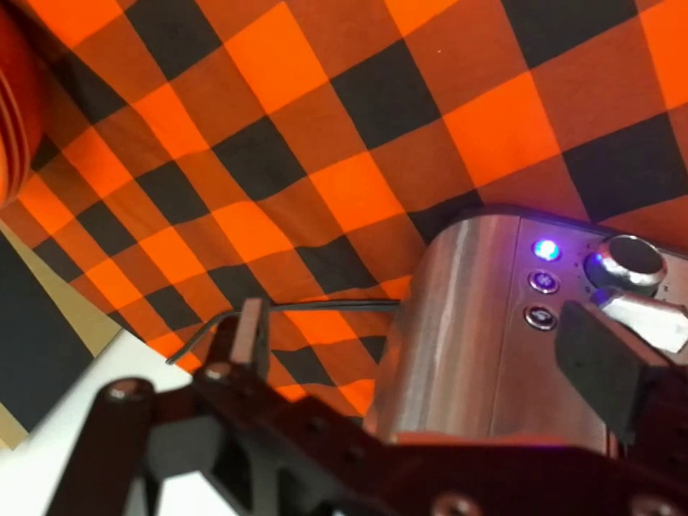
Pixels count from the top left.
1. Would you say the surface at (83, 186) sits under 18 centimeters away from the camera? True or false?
false
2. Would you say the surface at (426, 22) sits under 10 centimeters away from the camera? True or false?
false
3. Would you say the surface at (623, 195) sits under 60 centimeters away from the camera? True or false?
true
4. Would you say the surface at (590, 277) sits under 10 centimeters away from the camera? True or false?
false
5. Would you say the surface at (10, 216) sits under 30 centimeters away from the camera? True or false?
false
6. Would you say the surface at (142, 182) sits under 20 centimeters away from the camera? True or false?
false
